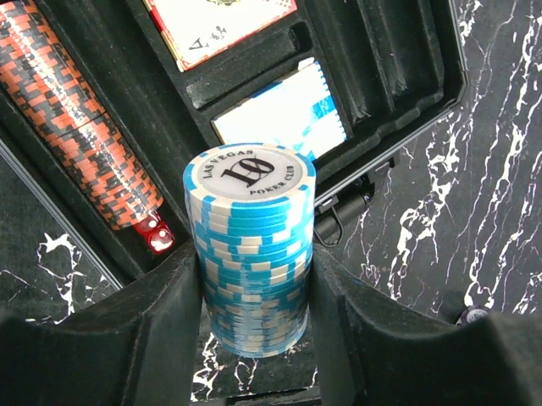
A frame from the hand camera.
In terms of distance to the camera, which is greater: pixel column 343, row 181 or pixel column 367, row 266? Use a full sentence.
Of pixel column 343, row 181 and pixel column 367, row 266, the one sitting further away is pixel column 367, row 266.

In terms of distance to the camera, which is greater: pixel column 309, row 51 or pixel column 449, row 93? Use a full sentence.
Of pixel column 309, row 51 and pixel column 449, row 93, the one sitting further away is pixel column 449, row 93.

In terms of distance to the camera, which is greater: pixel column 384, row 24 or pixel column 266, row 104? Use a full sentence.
Of pixel column 384, row 24 and pixel column 266, row 104, the one sitting further away is pixel column 384, row 24.

